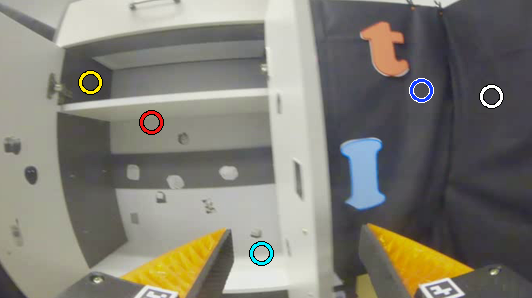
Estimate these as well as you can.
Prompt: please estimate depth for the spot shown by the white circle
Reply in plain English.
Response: It's roughly 19in from the lens.

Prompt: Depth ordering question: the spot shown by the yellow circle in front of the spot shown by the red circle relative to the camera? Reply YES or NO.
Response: YES

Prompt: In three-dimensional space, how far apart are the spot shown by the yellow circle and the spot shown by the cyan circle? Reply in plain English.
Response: Estimated: 26in.

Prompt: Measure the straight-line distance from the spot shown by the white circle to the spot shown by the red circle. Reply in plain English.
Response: Around 36in, point to point.

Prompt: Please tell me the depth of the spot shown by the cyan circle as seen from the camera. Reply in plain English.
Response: Its depth is about 25in.

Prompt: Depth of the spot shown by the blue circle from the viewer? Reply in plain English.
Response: Looks like 25in.

